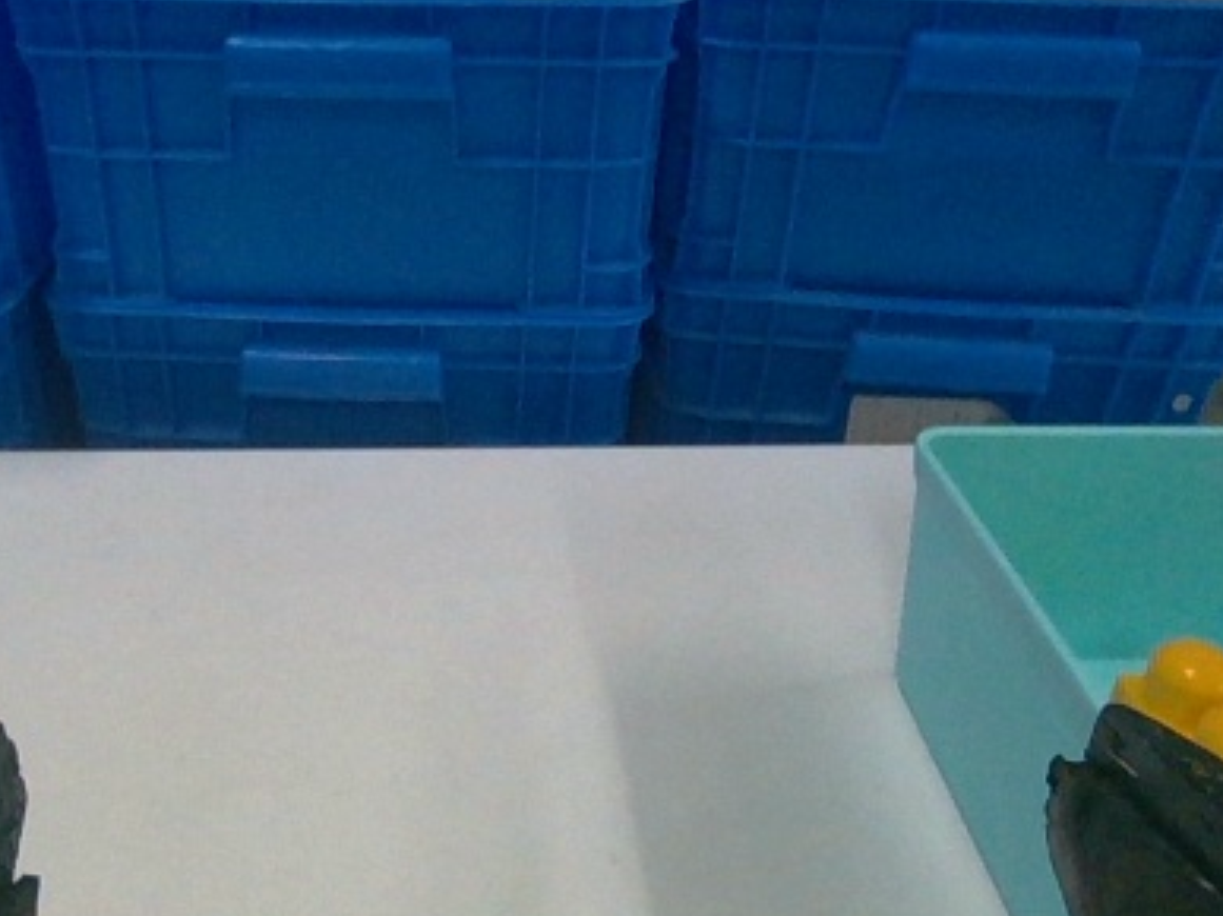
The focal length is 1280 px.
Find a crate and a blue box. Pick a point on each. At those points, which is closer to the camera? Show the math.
Crate: at (431, 143), depth ≈ 59.7 cm
Blue box: at (1069, 548), depth ≈ 46.0 cm
Depths: 46.0 < 59.7
Closer: blue box
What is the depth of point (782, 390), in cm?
69.9
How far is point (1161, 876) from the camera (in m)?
0.089
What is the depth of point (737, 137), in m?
0.634
